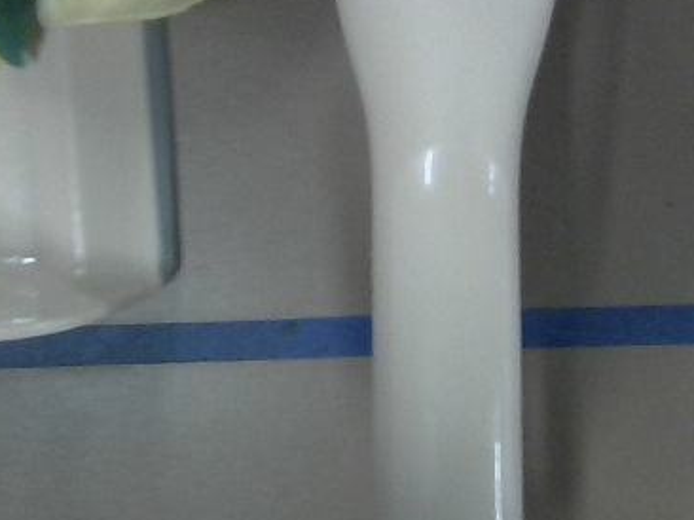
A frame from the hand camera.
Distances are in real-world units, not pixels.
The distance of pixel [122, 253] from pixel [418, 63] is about 4.2 inches.
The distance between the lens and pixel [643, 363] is 8.3 inches.
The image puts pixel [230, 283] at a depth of 8.1 inches.
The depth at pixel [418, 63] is 4.7 inches.
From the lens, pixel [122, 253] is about 8.0 inches away.
